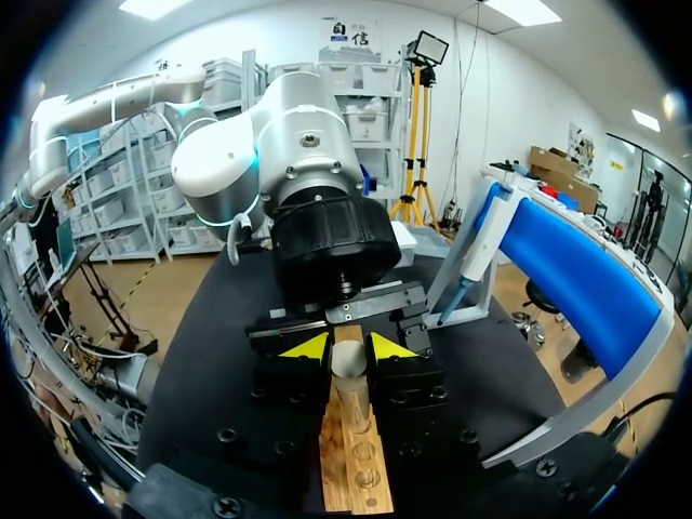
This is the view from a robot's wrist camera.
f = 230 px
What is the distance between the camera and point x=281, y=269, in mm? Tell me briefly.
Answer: I'd say 105 mm.
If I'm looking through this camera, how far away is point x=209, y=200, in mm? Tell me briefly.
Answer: About 210 mm from the camera.
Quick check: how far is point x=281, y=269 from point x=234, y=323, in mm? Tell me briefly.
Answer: Straight line: 369 mm.
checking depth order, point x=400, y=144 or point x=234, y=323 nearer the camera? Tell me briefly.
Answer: Point x=234, y=323 is closer.
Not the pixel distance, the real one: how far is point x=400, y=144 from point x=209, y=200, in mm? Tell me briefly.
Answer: Approximately 1675 mm.
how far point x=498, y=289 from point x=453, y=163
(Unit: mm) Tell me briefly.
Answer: Approximately 1462 mm.
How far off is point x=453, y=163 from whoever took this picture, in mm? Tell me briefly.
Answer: It's roughly 2244 mm from the lens.
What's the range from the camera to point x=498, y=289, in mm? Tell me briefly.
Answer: 1581 mm from the camera.
